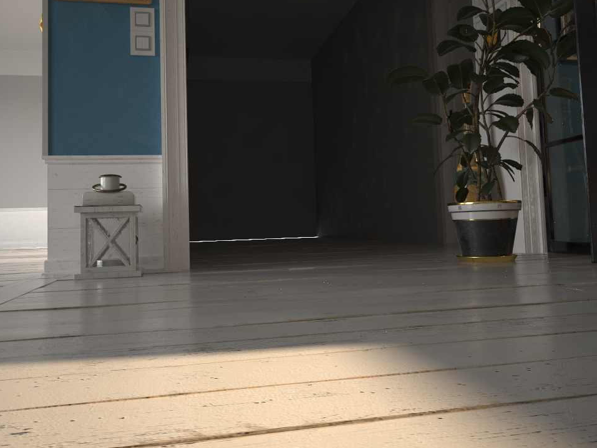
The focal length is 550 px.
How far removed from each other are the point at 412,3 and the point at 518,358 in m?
5.00

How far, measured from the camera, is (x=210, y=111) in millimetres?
8873

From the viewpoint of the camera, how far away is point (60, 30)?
9.08 ft

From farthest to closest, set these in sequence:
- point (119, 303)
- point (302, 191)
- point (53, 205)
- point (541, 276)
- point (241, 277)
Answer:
point (302, 191) → point (53, 205) → point (241, 277) → point (541, 276) → point (119, 303)

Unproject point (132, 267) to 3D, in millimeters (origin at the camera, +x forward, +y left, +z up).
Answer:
(2526, 754, -195)

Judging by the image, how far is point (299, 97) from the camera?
9194 mm

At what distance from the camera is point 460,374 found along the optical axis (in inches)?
30.4

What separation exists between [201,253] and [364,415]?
4.04 meters

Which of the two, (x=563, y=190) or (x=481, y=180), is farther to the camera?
(x=481, y=180)

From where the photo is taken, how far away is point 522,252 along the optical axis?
10.9 ft

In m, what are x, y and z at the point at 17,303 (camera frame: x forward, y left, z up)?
(1.70, 0.86, -0.24)

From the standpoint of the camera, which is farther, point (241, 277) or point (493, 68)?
point (493, 68)

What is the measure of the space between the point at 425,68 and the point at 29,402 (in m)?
4.83

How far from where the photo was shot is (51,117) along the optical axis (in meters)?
2.76

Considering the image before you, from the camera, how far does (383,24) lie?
19.5 feet

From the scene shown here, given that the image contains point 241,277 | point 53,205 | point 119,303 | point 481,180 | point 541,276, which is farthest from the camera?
point 481,180

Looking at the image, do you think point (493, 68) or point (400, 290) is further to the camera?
point (493, 68)

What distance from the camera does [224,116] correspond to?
892 centimetres

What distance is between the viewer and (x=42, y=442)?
574mm

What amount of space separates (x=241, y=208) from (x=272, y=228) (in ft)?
2.02

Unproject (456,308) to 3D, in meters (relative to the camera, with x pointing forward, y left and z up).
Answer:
(1.32, -0.37, -0.20)

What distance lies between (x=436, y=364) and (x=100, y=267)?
1.99 meters

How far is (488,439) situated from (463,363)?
283 millimetres
